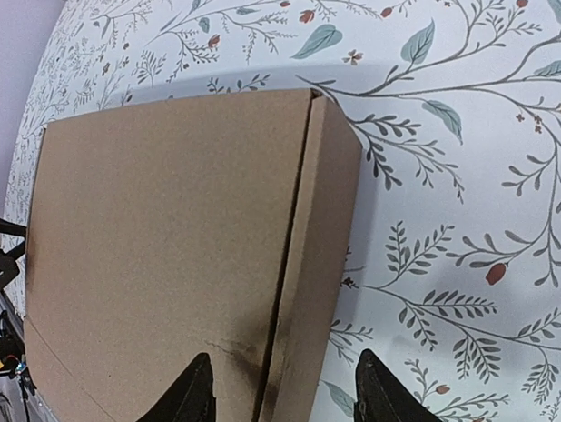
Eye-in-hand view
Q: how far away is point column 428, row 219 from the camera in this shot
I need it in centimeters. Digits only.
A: 13.2
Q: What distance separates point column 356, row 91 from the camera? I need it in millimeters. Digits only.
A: 155
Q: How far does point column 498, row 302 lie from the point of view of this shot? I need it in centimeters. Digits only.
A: 11.2
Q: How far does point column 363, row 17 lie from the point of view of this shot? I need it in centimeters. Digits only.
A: 15.6
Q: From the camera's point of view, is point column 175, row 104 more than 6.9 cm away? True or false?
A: true
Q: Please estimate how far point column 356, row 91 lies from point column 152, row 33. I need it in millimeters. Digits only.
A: 227
